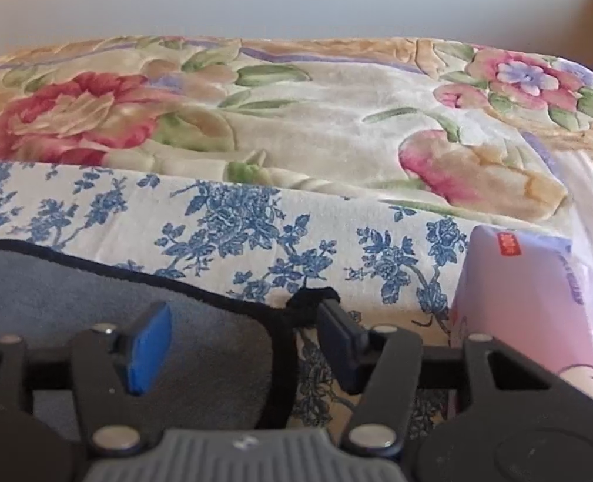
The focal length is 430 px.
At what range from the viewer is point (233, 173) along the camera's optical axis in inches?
12.99

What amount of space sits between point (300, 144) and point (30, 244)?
0.824ft

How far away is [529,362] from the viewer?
0.263ft

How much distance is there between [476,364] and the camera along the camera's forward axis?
8.1 cm

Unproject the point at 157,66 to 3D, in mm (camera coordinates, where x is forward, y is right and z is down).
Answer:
(570, -198, -251)

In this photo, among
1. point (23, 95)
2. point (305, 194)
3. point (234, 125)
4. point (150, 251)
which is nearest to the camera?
point (150, 251)

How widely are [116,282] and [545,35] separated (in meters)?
1.530

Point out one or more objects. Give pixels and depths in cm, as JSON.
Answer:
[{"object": "pale pink tissue pack", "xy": [532, 298], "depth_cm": 14.4}]

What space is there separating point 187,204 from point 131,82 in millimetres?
349

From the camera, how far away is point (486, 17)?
1192 millimetres

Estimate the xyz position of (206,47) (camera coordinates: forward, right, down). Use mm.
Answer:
(614, -134, -298)

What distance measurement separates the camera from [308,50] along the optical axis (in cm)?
60.4

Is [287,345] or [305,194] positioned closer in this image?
[287,345]

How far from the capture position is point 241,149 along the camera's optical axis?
39.5cm

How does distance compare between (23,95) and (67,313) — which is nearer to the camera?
(67,313)

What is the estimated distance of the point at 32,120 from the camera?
45.4 cm

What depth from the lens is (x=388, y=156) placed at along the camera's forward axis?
1.264 feet

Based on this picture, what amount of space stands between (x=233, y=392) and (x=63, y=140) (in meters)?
0.359
